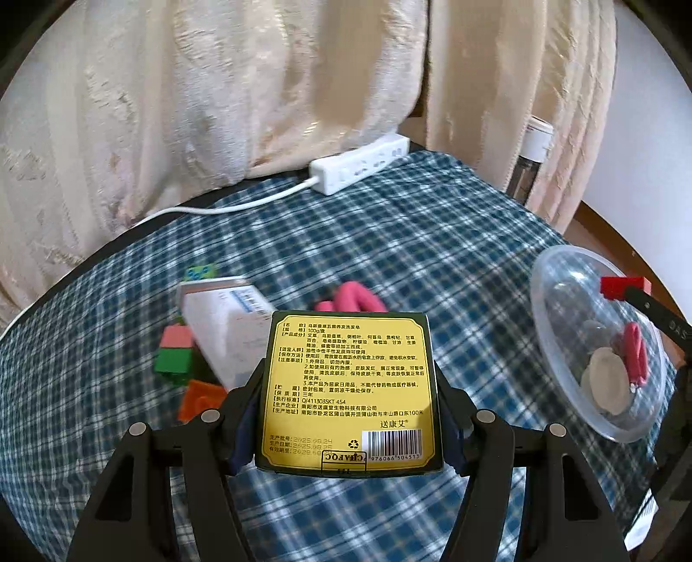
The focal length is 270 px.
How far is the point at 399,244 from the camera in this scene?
26.8cm

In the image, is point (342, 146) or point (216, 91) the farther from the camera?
point (342, 146)

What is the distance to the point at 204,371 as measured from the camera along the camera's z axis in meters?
0.170

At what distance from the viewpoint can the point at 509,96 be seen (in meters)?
0.318

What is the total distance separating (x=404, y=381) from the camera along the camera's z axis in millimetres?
91

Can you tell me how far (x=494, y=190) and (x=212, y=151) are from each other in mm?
411

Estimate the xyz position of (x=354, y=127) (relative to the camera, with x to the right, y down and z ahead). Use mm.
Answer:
(9, -205, 285)

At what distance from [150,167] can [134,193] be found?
5.5cm

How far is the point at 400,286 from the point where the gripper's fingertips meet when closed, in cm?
12.1

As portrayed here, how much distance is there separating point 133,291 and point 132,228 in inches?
6.18

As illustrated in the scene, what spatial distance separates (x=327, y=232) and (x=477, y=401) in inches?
8.67

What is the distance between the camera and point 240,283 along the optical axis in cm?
21.1

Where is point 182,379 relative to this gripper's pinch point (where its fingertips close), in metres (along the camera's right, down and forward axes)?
(-0.121, 0.029, 0.031)

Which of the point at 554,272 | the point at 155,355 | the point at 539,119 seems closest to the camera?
the point at 155,355

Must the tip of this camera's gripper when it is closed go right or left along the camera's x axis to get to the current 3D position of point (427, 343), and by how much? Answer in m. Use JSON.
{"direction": "right", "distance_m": 0.032}

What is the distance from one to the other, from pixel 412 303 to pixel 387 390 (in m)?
0.142

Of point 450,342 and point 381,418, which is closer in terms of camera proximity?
point 381,418

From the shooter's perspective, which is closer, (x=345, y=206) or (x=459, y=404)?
(x=459, y=404)

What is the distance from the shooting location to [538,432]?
0.203 ft

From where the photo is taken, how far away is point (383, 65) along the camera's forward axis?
0.224 metres

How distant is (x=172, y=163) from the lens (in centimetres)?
26.3

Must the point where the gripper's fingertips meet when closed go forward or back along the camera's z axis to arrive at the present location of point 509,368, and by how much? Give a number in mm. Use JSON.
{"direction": "forward", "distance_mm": 49}

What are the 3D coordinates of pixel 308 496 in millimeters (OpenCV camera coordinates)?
(-24, 128, 131)

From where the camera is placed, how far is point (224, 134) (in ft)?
0.823

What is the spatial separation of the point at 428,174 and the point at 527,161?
0.320 m

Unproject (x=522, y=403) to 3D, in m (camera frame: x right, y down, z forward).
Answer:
(0.136, 0.085, 0.161)

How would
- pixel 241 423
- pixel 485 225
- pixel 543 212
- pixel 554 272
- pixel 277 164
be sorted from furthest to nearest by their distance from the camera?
pixel 543 212, pixel 277 164, pixel 485 225, pixel 554 272, pixel 241 423
